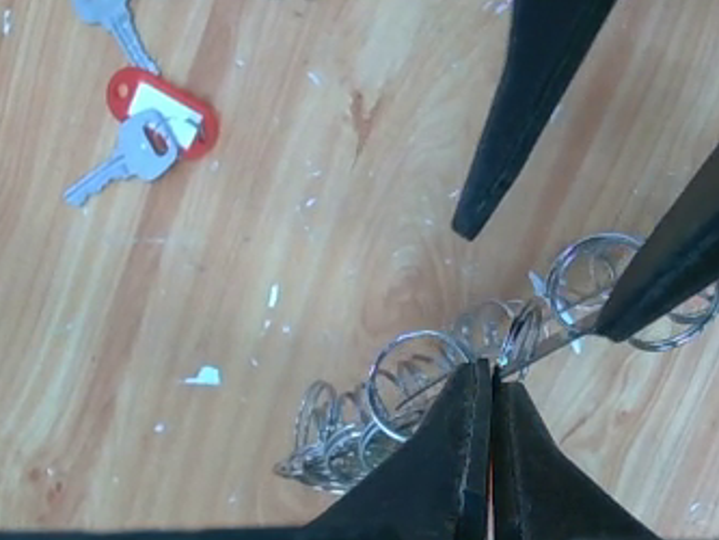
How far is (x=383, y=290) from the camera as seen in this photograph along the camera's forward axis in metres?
0.315

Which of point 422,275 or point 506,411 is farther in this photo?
point 422,275

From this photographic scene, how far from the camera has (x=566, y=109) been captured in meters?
0.293

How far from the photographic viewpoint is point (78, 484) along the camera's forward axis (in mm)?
354

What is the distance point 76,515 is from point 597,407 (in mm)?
211

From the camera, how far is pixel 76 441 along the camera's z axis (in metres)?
0.353

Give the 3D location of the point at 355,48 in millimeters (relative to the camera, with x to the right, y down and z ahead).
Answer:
(-1, -81, 315)

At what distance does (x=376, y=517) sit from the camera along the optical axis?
0.083m

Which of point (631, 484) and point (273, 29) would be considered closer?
point (631, 484)

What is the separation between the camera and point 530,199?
298mm

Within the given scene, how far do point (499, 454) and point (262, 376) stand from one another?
235mm

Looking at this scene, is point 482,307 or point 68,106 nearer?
point 482,307

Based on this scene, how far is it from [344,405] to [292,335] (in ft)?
0.107

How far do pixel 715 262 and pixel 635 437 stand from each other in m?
0.193

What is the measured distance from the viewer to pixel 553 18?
3.99 inches

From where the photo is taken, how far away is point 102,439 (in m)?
0.350

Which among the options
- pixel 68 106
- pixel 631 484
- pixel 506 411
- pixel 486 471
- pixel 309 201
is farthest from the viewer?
pixel 68 106

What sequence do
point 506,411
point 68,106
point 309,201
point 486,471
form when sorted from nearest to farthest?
1. point 486,471
2. point 506,411
3. point 309,201
4. point 68,106

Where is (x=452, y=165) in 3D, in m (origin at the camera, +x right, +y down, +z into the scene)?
(0.034, -0.038, 0.306)

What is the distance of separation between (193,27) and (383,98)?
7.9 centimetres

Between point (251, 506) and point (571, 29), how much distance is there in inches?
10.62

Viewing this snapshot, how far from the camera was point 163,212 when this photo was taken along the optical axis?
33.9 centimetres

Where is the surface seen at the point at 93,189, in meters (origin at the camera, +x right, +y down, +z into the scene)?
(-0.101, -0.031, 0.346)
